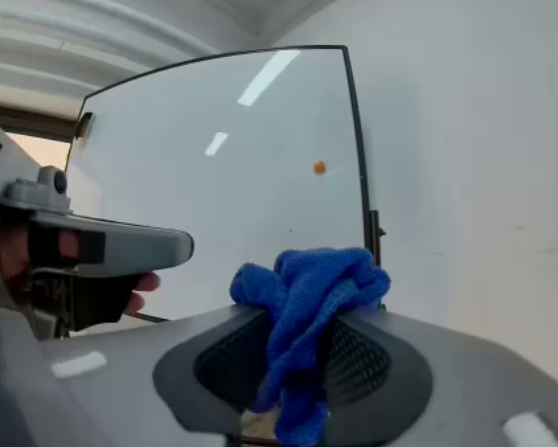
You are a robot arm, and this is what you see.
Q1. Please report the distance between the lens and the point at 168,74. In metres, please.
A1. 0.600

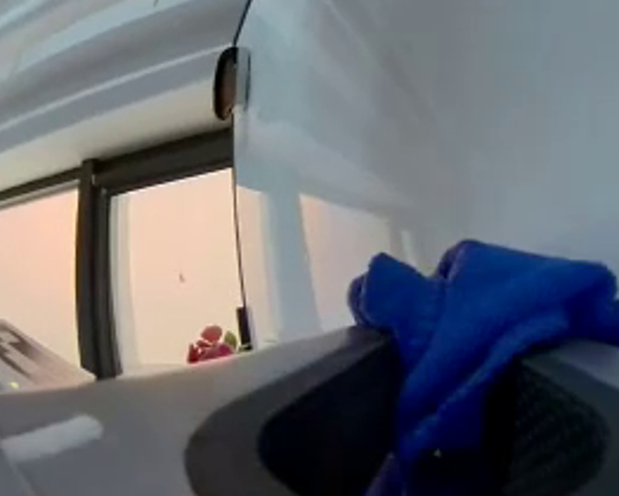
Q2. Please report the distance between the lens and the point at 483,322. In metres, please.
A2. 0.085

